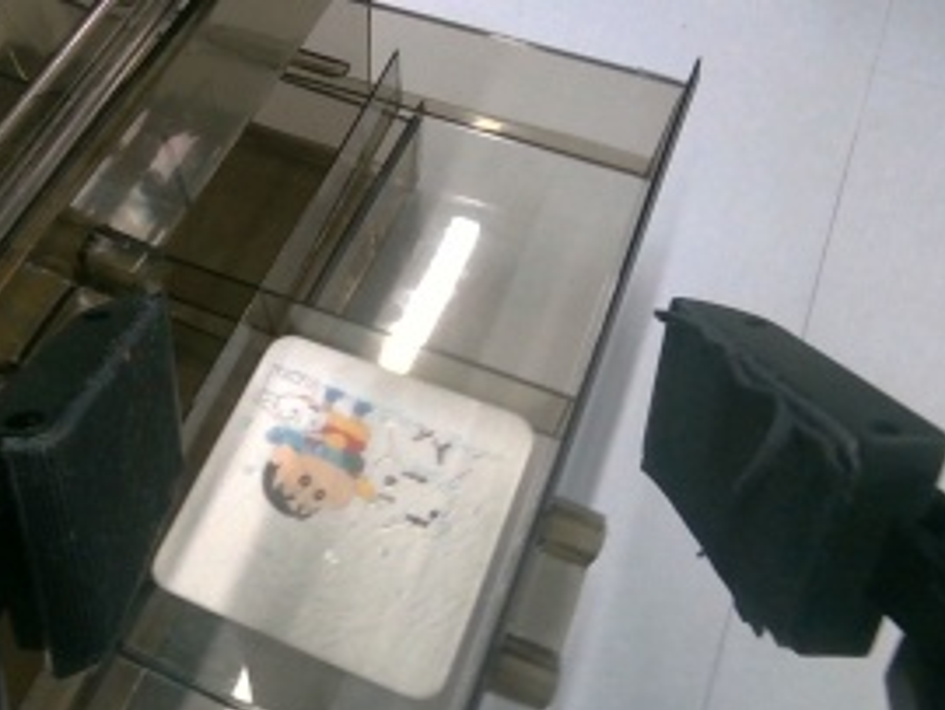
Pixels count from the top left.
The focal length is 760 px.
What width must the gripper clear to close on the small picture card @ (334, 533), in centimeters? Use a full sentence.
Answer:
From the image, the width of the small picture card @ (334, 533) is estimated at 5.7 centimetres.
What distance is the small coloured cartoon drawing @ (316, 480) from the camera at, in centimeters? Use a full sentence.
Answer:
The small coloured cartoon drawing @ (316, 480) appears at a camera distance of 14.5 centimetres.
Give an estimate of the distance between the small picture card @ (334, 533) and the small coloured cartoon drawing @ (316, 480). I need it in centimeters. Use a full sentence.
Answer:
Measured point to point, the small picture card @ (334, 533) and the small coloured cartoon drawing @ (316, 480) are 1.1 centimetres apart.
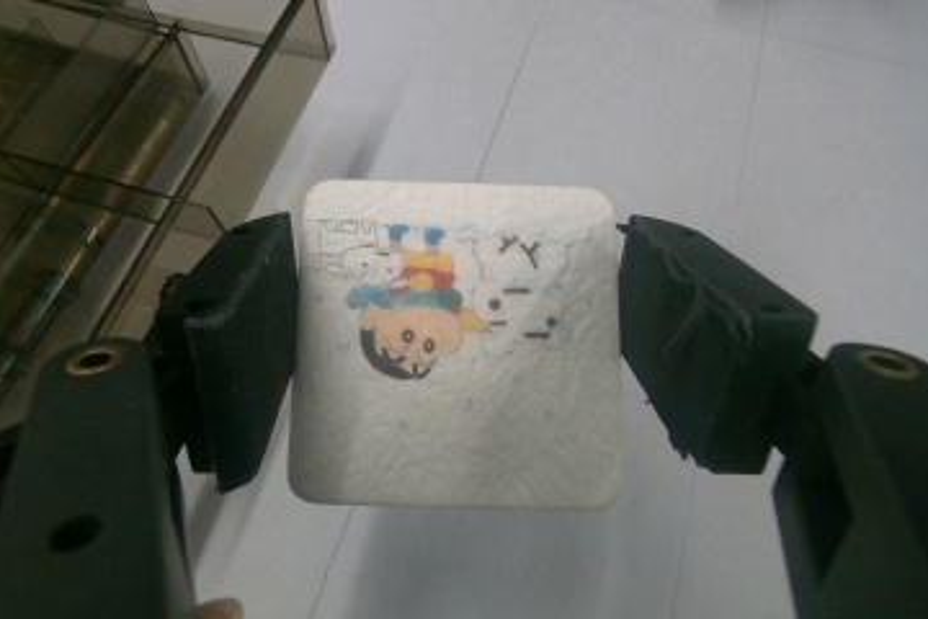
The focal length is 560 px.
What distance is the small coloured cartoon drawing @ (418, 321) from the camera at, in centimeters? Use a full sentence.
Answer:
The small coloured cartoon drawing @ (418, 321) appears at a camera distance of 9.0 centimetres.
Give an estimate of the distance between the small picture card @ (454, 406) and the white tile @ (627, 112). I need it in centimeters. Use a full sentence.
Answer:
Measured point to point, the small picture card @ (454, 406) and the white tile @ (627, 112) are 17.7 centimetres apart.
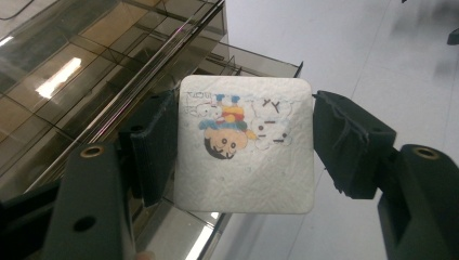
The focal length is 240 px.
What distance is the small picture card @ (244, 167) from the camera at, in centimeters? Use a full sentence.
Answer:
The small picture card @ (244, 167) appears at a camera distance of 8.6 centimetres.
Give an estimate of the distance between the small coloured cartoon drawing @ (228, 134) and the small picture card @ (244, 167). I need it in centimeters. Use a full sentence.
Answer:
Measured point to point, the small coloured cartoon drawing @ (228, 134) and the small picture card @ (244, 167) are 1.3 centimetres apart.
